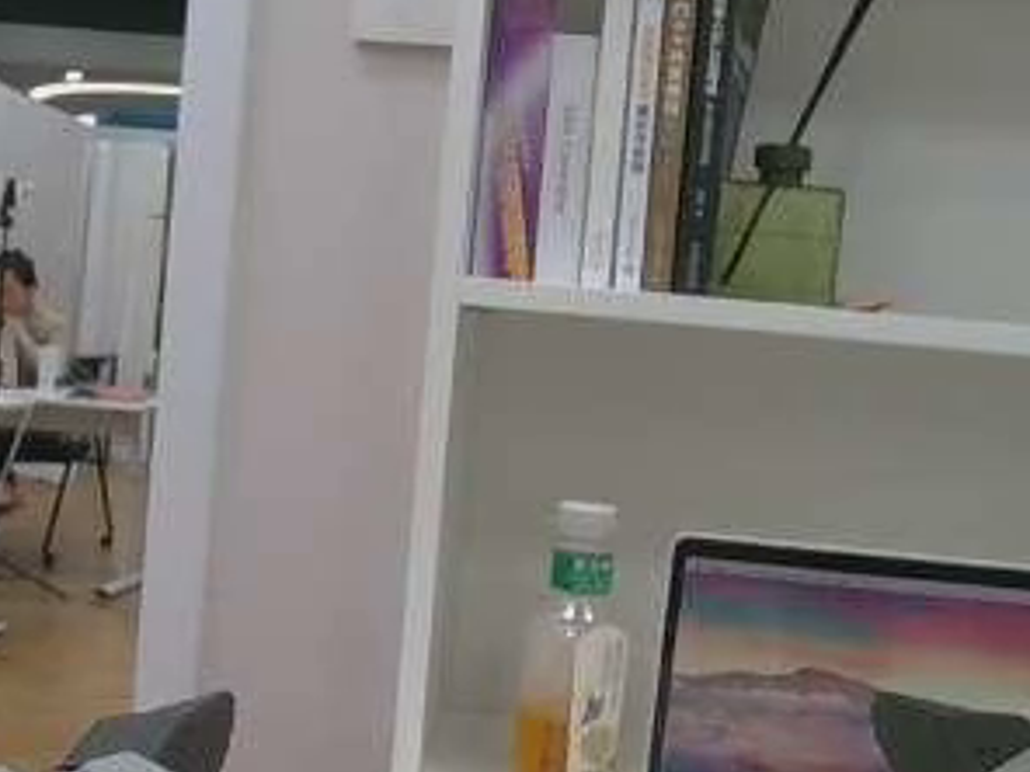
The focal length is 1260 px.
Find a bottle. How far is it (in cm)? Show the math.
Location: (575, 648)
Endpoints: (526, 656), (623, 663)
Apparent size = √((623 - 526)² + (663 - 656)²) = 97 px
Actual size ≈ 6.0 cm
Distance from the camera = focal length × actual size / apparent size = 1260 × 6.0 / 97 = 77.9 cm
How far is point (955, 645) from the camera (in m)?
0.646
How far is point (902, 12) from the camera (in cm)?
94.5
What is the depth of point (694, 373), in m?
0.962
